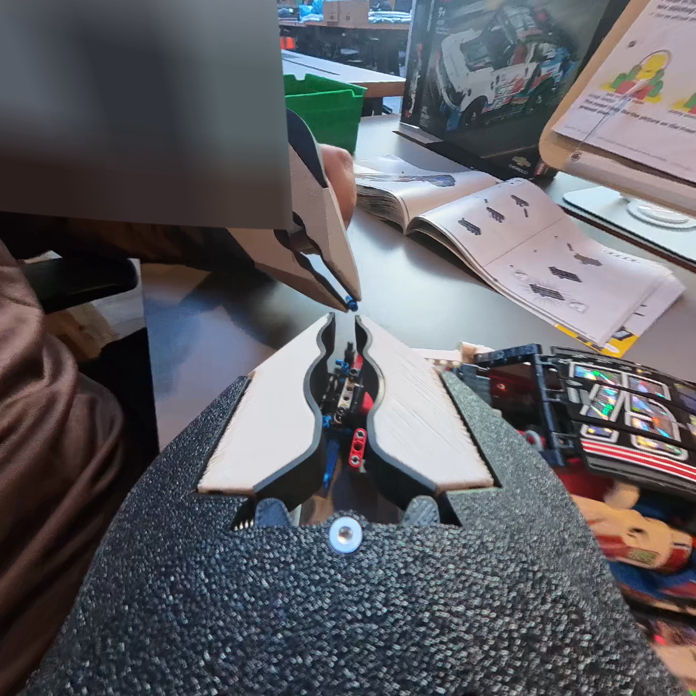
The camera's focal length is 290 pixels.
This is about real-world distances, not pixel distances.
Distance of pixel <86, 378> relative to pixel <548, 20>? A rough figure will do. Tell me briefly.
My estimate is 76 cm.
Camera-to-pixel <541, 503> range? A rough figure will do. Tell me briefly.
The camera is 6 cm from pixel <541, 503>.
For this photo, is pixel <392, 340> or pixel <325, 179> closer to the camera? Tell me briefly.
Pixel <392, 340> is the nearer one.
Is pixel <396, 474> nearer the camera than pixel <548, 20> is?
yes
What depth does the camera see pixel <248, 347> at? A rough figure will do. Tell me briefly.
Approximately 26 cm.
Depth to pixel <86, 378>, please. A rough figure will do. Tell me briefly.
Roughly 26 cm.
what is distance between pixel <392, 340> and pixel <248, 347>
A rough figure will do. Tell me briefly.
roughly 17 cm
